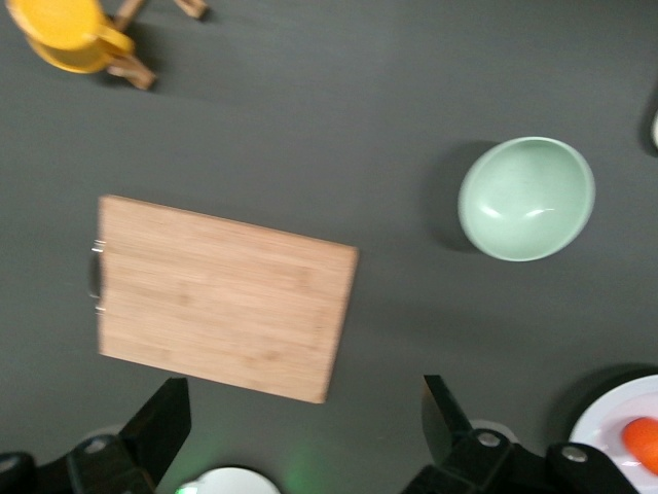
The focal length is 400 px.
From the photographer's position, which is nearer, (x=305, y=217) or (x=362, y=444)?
(x=305, y=217)

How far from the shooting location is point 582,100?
0.436 meters

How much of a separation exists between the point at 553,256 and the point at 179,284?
18.97 inches

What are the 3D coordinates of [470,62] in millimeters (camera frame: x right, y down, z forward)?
(152, -207, 434)

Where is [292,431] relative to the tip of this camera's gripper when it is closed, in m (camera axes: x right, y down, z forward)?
(-0.050, 0.211, 0.438)

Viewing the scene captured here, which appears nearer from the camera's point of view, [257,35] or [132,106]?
[257,35]

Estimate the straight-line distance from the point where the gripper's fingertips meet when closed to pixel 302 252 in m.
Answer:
0.345

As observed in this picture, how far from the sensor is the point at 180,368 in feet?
1.880

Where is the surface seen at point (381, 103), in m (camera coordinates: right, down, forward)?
(0.057, -0.169, 0.454)

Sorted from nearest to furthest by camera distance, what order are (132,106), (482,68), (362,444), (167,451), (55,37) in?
(167,451) → (55,37) → (482,68) → (132,106) → (362,444)

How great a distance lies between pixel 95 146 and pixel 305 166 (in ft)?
0.879

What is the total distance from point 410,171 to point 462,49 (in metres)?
0.140

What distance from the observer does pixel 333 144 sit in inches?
18.60

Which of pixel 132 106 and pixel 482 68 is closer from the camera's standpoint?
pixel 482 68

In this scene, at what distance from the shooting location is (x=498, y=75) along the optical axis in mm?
436

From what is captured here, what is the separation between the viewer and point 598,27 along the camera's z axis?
0.414 metres

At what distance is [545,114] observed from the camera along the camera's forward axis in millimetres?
443

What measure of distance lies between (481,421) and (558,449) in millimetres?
531

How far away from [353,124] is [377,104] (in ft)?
0.116

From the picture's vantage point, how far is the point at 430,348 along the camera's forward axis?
54.1 cm

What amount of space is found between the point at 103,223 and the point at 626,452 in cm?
78.0

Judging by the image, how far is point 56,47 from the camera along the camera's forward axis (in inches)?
14.34

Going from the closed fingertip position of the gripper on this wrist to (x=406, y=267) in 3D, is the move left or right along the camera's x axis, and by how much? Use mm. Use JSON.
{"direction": "right", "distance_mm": 106}

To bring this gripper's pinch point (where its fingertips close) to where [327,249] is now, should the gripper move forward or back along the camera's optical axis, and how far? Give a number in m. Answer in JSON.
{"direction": "forward", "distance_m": 0.335}

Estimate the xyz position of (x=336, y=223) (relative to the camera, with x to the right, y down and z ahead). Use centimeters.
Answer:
(0.6, -3.5, 50.1)

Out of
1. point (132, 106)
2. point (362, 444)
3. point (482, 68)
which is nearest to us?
point (482, 68)

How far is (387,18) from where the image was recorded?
0.428 meters
